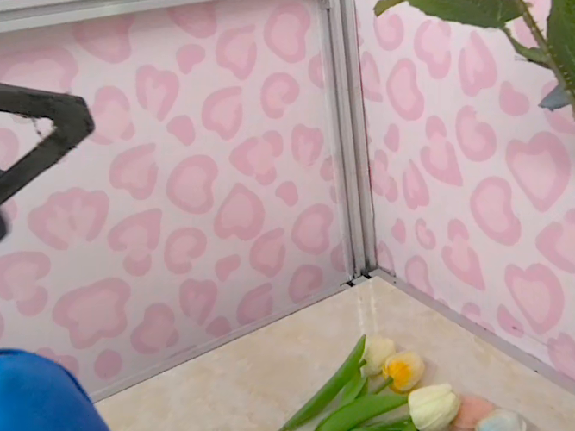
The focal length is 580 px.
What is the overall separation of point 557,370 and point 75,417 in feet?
1.90

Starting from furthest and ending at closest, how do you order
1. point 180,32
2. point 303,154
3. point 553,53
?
point 303,154 → point 180,32 → point 553,53

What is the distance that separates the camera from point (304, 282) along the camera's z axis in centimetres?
85.5

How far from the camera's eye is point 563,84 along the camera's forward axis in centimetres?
28.4

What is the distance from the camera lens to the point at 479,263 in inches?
26.43

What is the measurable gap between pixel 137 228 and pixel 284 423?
0.29 m

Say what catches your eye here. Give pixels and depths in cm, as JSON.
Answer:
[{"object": "loose tulips", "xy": [432, 406], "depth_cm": 49.7}]

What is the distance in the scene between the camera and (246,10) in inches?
27.95

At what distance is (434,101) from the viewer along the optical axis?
66.1cm

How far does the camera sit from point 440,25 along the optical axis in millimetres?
622

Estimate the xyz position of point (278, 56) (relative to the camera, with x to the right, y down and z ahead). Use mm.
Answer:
(-10, -198, 747)

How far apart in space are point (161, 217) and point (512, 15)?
0.53m

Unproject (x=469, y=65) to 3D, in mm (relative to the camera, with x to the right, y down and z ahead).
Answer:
(194, -152, 601)

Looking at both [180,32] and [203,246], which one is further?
[203,246]

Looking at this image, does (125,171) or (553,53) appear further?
(125,171)

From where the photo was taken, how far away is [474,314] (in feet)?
2.30

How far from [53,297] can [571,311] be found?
0.57 meters

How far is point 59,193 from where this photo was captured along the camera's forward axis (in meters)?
0.67
